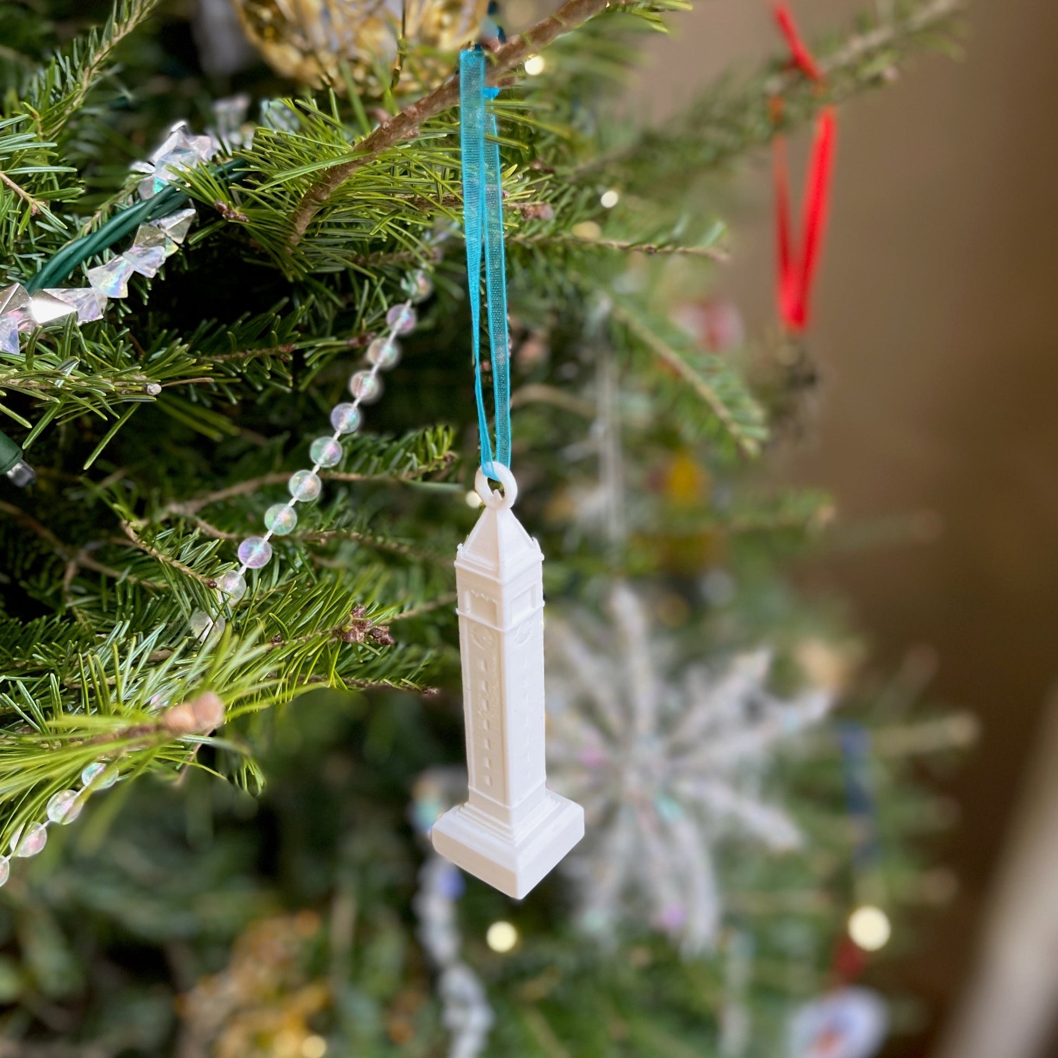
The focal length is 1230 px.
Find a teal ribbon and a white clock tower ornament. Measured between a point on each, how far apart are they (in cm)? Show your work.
Teal ribbon: at (491, 241), depth ≈ 21.3 cm
White clock tower ornament: at (505, 707), depth ≈ 23.3 cm
Offset in the image plane ≈ 8.3 cm
Depth offset = 23.3 - 21.3 = 2.0 cm
Straight-line distance = sqrt(offset in the image plane^2 + depth offset^2) = sqrt(8.3^2 + 2.0^2) = 8.5 cm
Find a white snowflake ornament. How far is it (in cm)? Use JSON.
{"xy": [661, 766], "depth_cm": 38.6}
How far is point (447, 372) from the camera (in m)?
0.314
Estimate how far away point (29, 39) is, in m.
0.278
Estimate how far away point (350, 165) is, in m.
0.199
